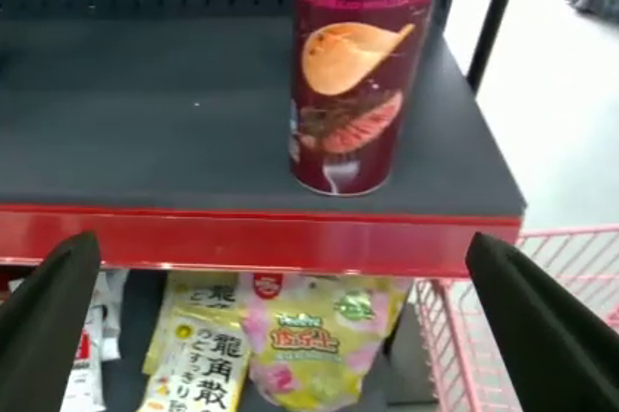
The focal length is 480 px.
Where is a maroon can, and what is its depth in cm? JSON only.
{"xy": [357, 88], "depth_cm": 23.9}
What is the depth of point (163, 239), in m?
0.300
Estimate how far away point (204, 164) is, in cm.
31.8
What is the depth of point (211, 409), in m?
0.634
